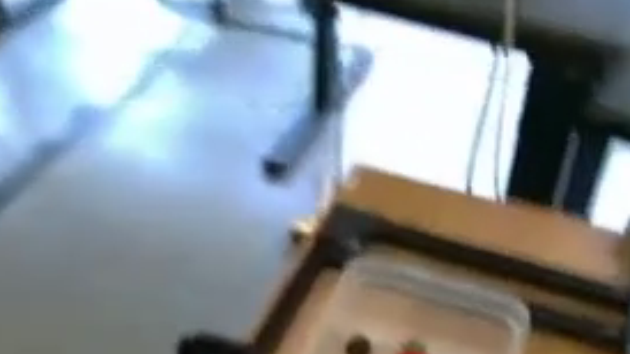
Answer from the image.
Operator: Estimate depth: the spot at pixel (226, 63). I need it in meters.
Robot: about 2.826 m
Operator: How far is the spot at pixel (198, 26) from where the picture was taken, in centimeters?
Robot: about 305.0 cm
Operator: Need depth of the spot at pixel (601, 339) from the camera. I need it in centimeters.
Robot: about 68.6 cm
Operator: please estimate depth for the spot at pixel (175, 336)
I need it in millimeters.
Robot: about 1806 mm
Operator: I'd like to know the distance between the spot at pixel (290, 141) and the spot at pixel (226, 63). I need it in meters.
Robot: about 0.574 m
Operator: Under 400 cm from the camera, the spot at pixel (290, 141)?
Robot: yep
